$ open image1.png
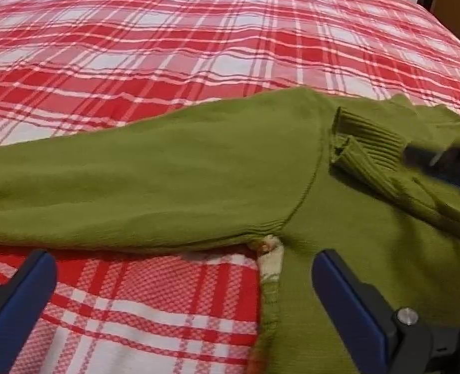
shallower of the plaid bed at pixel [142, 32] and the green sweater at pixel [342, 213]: the green sweater
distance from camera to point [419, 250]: 19.7 cm
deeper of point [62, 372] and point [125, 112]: point [125, 112]
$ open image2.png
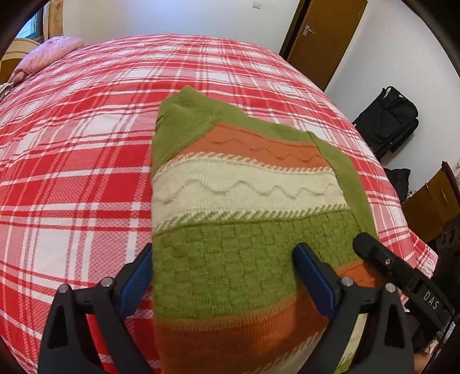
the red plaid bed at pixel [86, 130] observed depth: 16.7 cm
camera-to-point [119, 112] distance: 19.4 cm
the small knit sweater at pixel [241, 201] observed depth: 10.7 cm
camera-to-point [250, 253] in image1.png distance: 18.8 cm
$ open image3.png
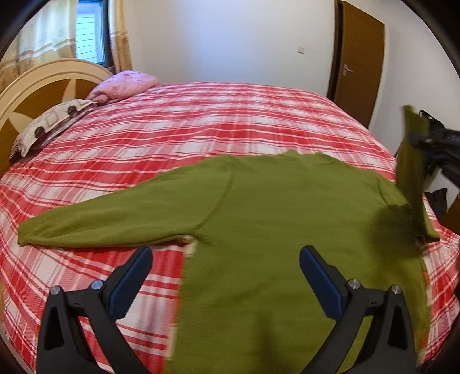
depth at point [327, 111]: 67.6 cm
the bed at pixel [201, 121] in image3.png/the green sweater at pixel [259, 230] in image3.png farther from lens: the bed
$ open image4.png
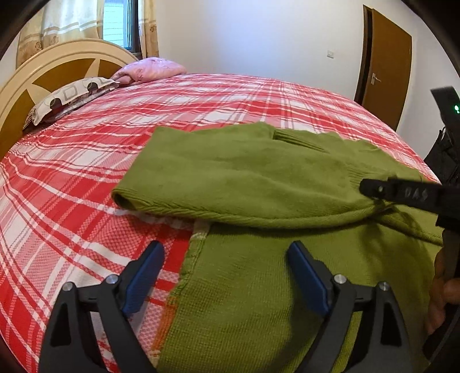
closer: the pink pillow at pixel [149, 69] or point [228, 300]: point [228, 300]
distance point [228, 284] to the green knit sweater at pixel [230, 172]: 8.9 cm
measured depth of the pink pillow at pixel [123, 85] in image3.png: 94.2 cm
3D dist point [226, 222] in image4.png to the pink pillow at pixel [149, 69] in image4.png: 132.6 cm
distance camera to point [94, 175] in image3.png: 32.1 cm
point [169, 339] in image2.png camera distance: 6.7 cm
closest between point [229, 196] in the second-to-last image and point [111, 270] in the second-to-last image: point [111, 270] in the second-to-last image
